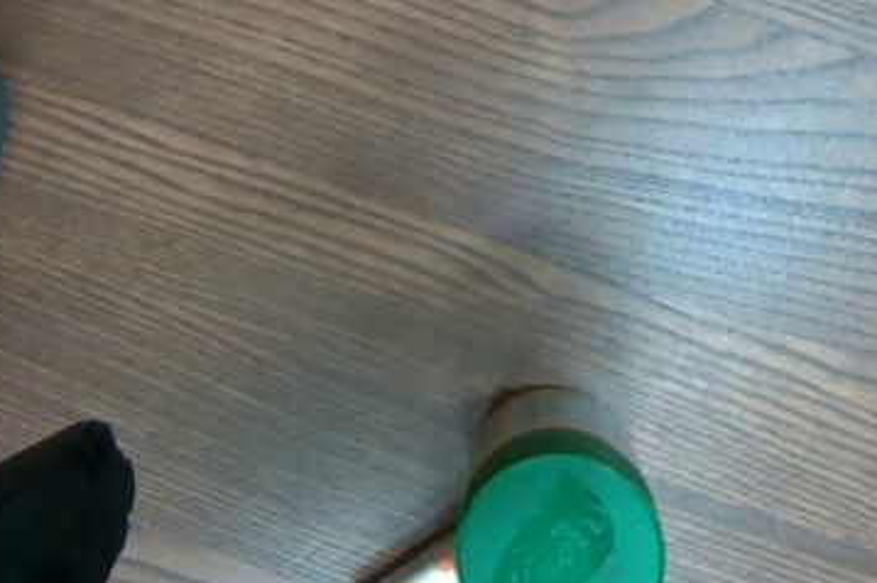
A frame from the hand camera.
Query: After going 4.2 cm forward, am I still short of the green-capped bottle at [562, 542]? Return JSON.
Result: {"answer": true}
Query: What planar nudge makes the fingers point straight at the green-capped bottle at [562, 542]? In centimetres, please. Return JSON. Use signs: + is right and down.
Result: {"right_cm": 1.5, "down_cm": 13.2}
